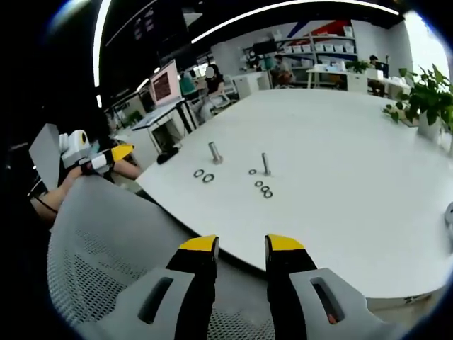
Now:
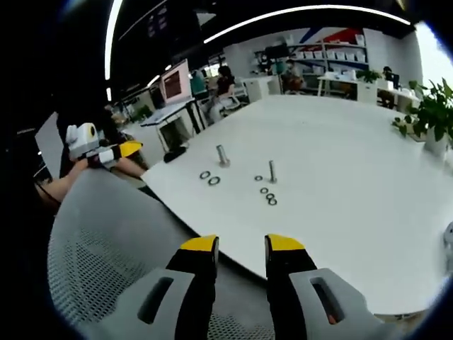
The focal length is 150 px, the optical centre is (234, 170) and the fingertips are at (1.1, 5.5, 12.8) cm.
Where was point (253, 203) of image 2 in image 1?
[248, 198]
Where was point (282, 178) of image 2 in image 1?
[275, 170]
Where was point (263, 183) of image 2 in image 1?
[257, 176]
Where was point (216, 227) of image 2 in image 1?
[213, 222]
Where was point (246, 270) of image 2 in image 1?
[246, 264]
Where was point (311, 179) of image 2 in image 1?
[305, 169]
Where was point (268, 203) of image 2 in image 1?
[264, 195]
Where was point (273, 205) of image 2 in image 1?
[269, 197]
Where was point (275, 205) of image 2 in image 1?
[271, 197]
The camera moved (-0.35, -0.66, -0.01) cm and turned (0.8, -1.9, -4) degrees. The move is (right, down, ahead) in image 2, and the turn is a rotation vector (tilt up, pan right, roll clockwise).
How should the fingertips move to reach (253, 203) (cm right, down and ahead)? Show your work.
In image 1: (248, 198)
Lens distortion: small
Corrected for the turn = (248, 198) rotated by (-0.8, 1.9, 4) degrees = (251, 201)
Parallax in x = 251 − 253 = -2 px, too small to triangulate
Estimated depth ≈ 31.9 cm
Right of the camera ≈ 4.1 cm
Down from the camera ≈ 7.2 cm
Offset = (right, down, depth) − fingertips = (4.1, 7.2, 31.9) − (1.1, 5.5, 12.8) = (3.0, 1.7, 19.1) cm
Is that point where the fingertips would close? no
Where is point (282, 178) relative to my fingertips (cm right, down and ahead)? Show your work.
In image 1: (275, 170)
Lens distortion: small
Corrected for the turn = (275, 170) rotated by (-0.8, 1.9, 4) degrees = (280, 175)
Parallax in y = 175 − 178 = -3 px, too small to triangulate
Estimated depth ≈ 35.5 cm
Right of the camera ≈ 11.8 cm
Down from the camera ≈ 2.0 cm
Offset = (right, down, depth) − fingertips = (11.8, 2.0, 35.5) − (1.1, 5.5, 12.8) = (10.7, -3.5, 22.7) cm
Is that point where the fingertips would close? no
